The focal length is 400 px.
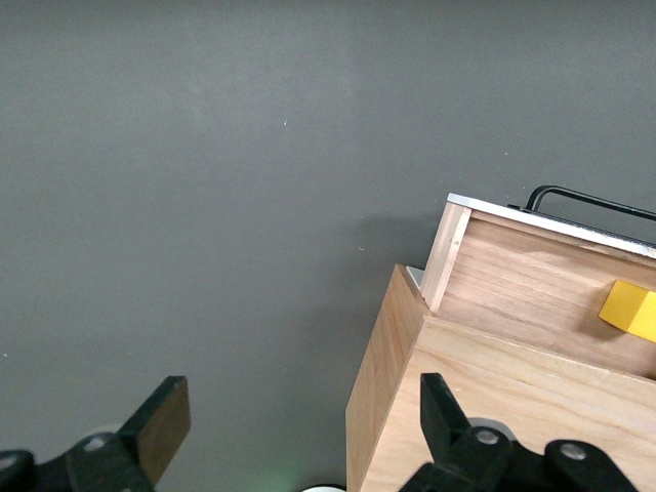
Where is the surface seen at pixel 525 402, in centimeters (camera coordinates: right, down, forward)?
(19.1, 15.0, 38.8)

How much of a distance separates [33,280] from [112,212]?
0.17 meters

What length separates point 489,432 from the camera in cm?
10.7

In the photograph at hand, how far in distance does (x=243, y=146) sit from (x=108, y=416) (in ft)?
1.62

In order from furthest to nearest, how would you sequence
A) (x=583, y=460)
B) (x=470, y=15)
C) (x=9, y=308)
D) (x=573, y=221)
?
(x=9, y=308) > (x=573, y=221) > (x=470, y=15) > (x=583, y=460)

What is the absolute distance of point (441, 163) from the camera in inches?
21.48

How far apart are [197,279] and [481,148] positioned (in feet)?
1.46

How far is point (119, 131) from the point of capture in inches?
21.41

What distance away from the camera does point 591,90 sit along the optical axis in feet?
1.71

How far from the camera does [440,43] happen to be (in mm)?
511

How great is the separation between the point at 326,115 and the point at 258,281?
254mm

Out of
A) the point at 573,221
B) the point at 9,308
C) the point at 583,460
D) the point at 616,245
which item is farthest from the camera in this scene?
the point at 9,308

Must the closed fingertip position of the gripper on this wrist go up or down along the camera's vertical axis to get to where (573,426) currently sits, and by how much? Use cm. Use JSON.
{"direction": "down", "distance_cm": 11.4}

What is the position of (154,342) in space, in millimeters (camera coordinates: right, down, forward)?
(-275, 144, 614)

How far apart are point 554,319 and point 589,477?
1.359 feet

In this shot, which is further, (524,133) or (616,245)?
(524,133)

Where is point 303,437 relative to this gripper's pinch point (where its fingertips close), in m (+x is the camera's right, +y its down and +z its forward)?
(-0.034, 0.243, 0.482)

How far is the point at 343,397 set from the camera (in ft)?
2.06

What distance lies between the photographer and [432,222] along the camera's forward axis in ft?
1.85

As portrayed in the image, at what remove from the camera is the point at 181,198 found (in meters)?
0.56

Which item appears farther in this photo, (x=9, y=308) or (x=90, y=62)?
(x=9, y=308)

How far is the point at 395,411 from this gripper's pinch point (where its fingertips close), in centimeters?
27.0

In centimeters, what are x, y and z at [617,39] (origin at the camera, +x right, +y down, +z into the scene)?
(36.7, -27.1, 50.6)

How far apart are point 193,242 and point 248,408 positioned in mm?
281

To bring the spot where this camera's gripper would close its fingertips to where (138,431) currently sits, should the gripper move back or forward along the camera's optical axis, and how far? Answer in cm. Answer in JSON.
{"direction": "back", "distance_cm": 4.9}

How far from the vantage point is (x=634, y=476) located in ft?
1.32

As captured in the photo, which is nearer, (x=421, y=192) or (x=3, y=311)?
(x=421, y=192)
